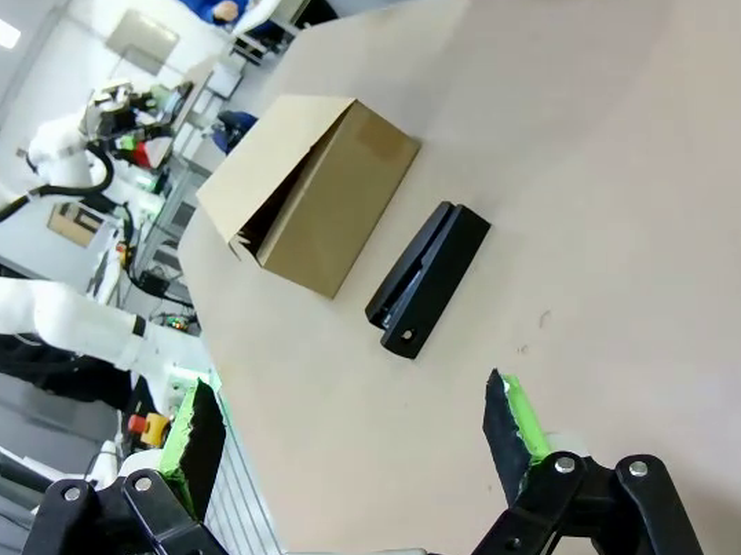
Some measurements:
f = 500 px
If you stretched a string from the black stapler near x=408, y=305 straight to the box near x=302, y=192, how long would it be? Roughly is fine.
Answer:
~16 cm
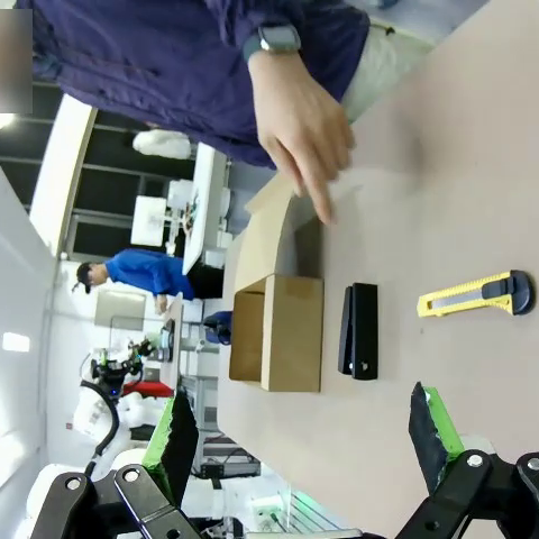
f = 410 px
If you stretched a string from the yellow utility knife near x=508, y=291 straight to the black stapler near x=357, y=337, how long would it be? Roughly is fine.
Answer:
~22 cm
